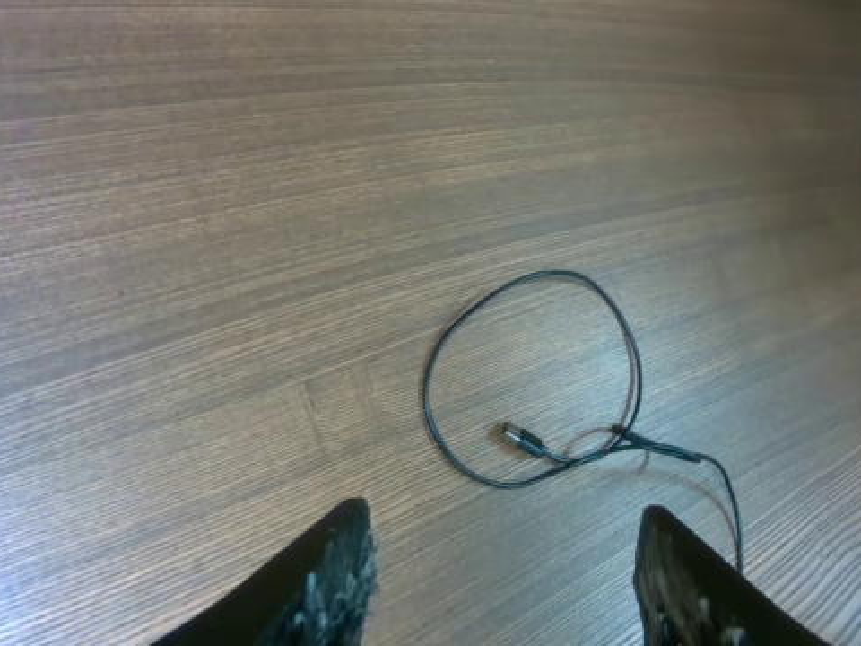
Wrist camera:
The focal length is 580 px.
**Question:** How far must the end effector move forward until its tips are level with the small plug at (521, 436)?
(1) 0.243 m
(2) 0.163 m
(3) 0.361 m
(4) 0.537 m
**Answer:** 1

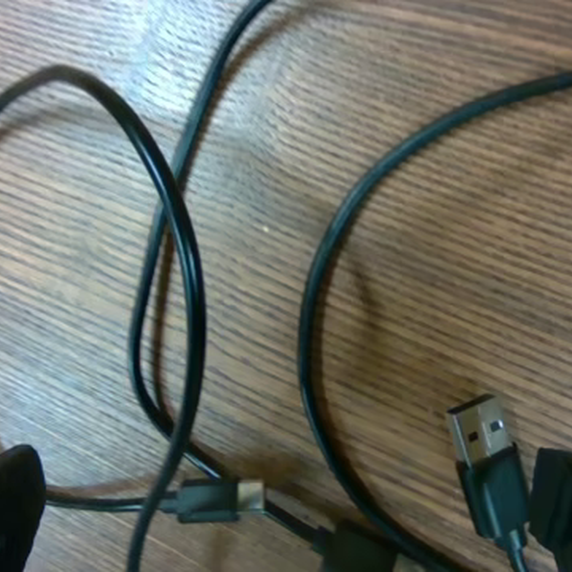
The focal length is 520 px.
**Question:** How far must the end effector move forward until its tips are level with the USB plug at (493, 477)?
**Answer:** 0.013 m.

